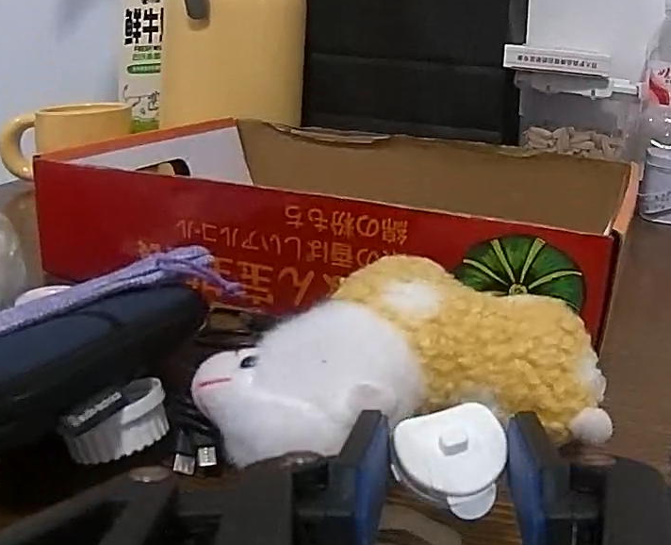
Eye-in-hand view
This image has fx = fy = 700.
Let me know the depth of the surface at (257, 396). It's roughly 7.7 inches from the lens.
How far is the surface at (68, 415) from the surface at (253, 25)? Close to 18.6 inches.
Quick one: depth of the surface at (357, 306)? The depth is 9.3 inches.
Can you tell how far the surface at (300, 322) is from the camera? 8.9 inches, roughly.
